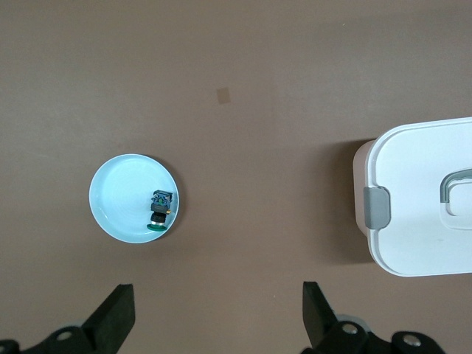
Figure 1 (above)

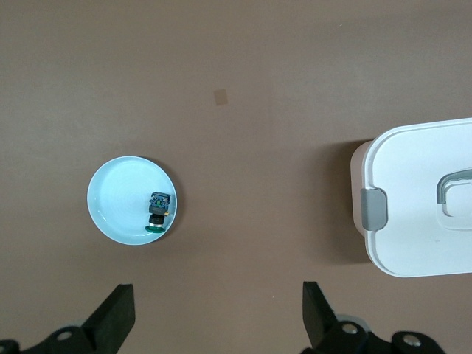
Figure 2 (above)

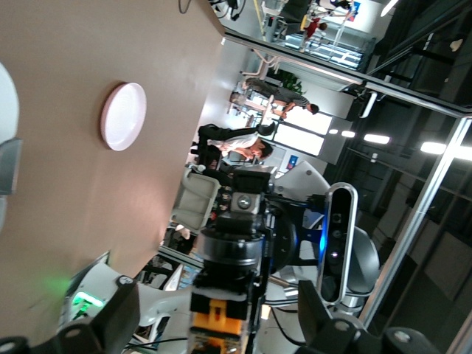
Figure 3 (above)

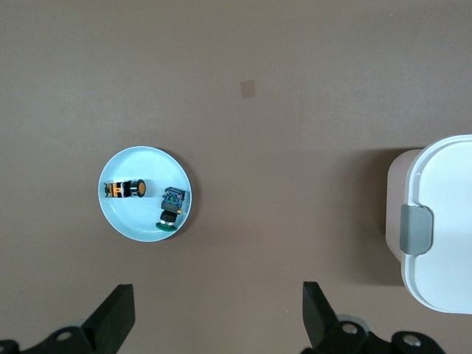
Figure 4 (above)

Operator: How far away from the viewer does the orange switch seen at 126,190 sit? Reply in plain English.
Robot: It's about 522 mm away.
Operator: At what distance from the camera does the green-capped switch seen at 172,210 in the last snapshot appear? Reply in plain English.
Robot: It's 526 mm away.
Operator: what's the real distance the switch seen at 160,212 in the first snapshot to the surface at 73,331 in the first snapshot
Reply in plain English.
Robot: Roughly 478 mm in a straight line.
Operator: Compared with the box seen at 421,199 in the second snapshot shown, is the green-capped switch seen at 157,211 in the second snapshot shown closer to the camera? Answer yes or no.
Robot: no
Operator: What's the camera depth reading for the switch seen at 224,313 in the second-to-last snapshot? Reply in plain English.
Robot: 142 mm.
